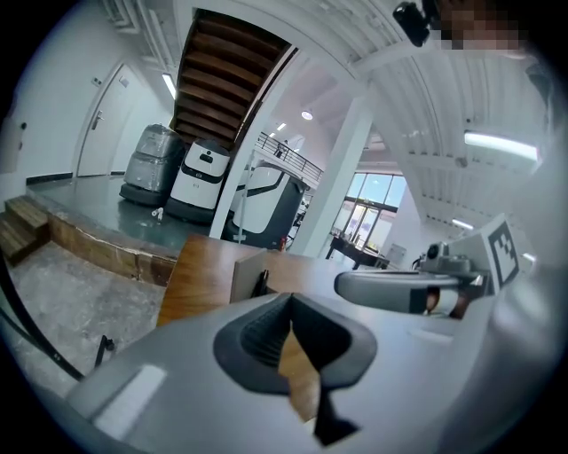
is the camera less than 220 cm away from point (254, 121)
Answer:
yes
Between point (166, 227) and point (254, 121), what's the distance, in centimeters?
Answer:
~129.8 cm
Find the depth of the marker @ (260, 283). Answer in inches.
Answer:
~8.6 in
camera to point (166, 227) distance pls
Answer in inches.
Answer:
~43.0 in
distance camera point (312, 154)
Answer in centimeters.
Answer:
~496.5 cm
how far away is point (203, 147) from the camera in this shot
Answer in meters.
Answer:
~1.259 m
